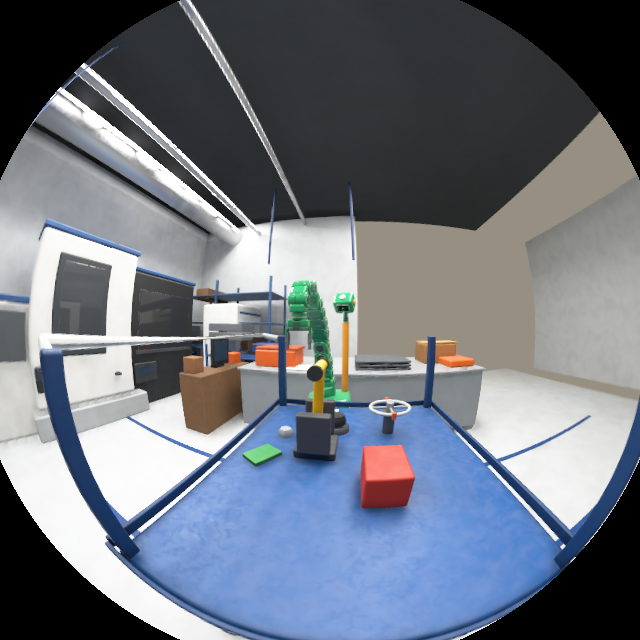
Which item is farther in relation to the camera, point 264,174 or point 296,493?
point 264,174

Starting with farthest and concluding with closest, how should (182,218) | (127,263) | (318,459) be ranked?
(182,218) → (127,263) → (318,459)

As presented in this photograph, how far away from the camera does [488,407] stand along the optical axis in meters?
2.57

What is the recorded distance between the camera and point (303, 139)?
2571 mm

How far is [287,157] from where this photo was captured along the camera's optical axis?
118.55 inches

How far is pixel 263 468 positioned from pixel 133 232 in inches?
197.66

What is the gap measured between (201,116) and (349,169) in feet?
9.41

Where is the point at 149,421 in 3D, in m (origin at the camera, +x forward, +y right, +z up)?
(2.034, -2.407, -1.433)

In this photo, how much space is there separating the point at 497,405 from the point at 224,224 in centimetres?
696.4

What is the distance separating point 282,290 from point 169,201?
3376 millimetres

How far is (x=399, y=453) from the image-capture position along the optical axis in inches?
19.94

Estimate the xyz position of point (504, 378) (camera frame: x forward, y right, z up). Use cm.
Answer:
(397.6, 497.3, -157.7)

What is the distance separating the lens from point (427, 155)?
8.590ft

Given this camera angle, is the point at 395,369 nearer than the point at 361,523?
No

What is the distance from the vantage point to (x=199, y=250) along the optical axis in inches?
210.12

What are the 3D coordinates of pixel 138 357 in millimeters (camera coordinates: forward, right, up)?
(2493, -2957, -611)

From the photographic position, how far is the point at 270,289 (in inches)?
156.19

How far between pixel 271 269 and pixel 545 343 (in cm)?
862.9

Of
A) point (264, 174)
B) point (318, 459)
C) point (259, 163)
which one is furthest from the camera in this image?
point (264, 174)

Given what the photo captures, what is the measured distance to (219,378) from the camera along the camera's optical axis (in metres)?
2.51

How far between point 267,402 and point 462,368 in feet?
8.24

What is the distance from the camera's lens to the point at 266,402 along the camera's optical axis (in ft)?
8.07
